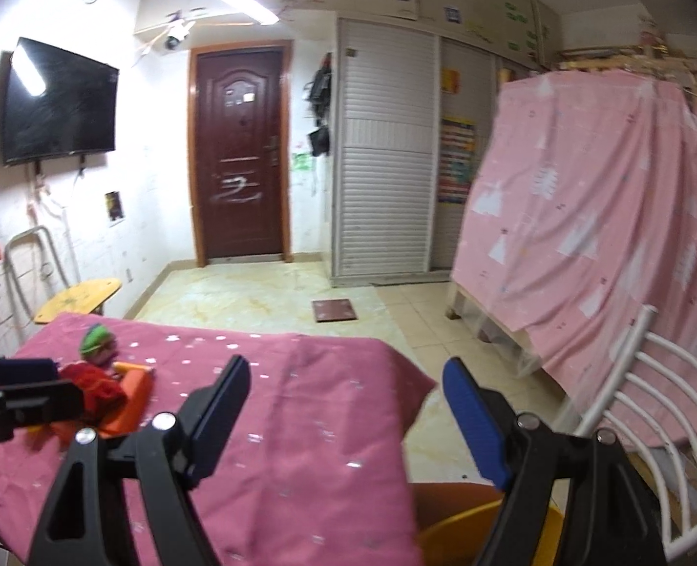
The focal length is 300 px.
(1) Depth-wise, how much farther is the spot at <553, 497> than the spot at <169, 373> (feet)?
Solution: 1.3 feet
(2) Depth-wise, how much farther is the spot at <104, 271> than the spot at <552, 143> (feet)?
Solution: 1.0 feet
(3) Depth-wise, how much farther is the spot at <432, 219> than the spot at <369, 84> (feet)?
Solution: 1.5 feet
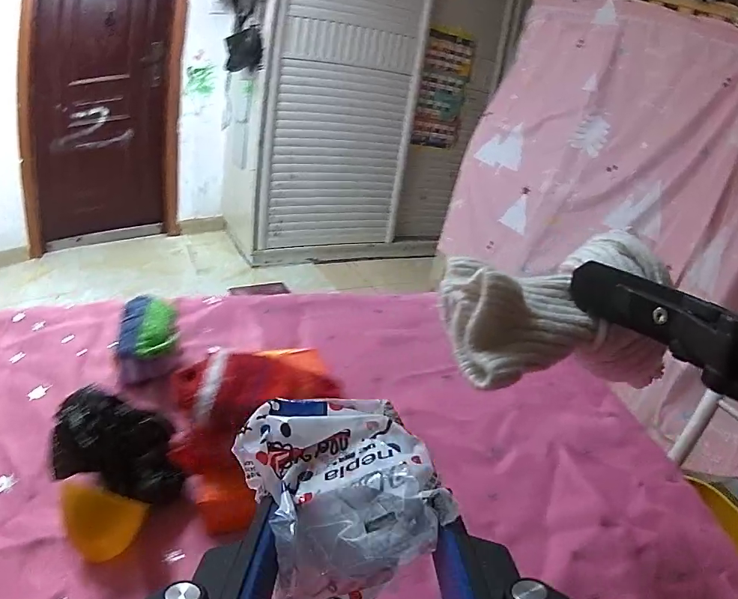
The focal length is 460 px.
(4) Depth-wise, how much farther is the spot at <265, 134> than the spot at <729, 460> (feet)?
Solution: 3.3 feet
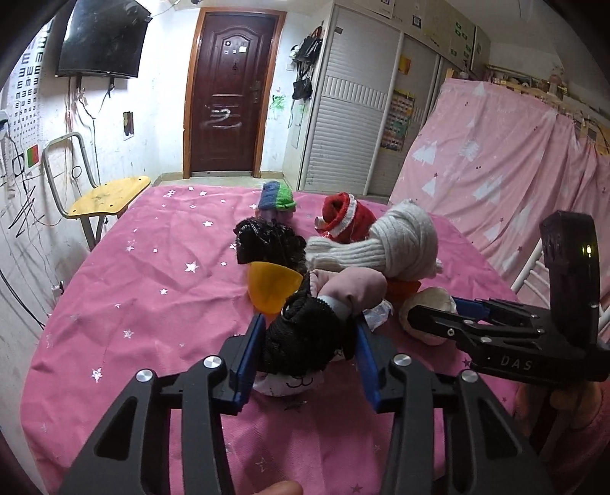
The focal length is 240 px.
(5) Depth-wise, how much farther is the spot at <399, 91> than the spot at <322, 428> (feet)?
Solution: 5.4 feet
